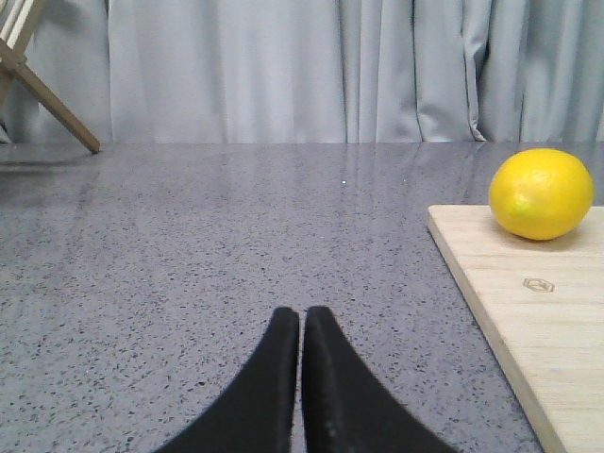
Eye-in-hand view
What's the depth to pixel (343, 401), in cm? Format: JSON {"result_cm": 7.4}
What is the distance between the camera and pixel (178, 262), in cm? Format: JSON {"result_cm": 35.7}
does pixel (498, 121) sit closer to the lens than the wooden stand leg @ (47, 94) does
Format: JSON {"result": false}
